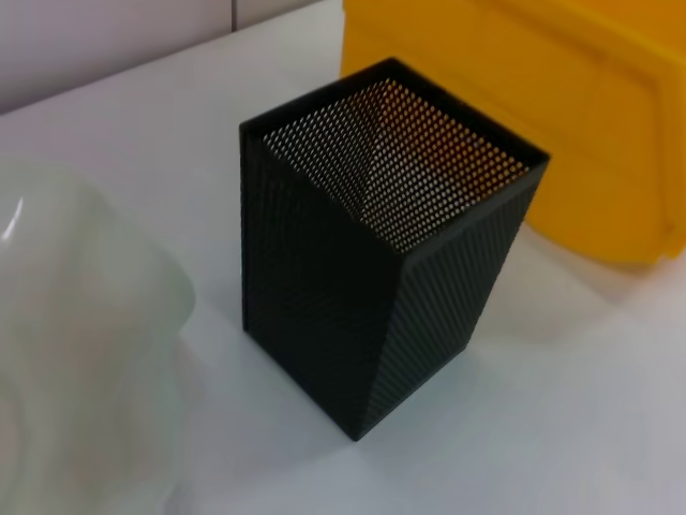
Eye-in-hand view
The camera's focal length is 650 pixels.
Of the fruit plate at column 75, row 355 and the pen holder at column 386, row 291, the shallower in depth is the pen holder.
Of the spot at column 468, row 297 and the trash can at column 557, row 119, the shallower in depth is the spot at column 468, row 297.
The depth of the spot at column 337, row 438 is 25.5 cm.
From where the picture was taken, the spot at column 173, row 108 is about 38.5 cm away.
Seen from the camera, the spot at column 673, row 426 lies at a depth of 27.6 cm.
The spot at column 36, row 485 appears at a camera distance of 23.0 cm.
